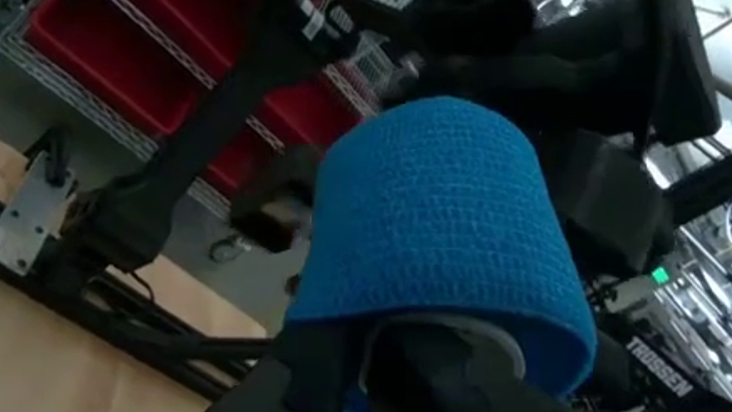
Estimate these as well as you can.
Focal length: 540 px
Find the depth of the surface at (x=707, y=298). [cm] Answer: 499 cm
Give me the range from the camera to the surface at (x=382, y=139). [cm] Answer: 11 cm
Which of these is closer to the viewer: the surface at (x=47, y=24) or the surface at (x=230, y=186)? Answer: The surface at (x=47, y=24)
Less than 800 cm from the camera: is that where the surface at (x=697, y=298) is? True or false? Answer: True
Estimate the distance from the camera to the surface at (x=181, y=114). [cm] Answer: 187 cm
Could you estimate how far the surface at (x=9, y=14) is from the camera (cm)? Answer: 186 cm
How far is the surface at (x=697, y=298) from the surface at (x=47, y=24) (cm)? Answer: 532 cm
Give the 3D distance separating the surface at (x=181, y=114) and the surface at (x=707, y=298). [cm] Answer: 487 cm
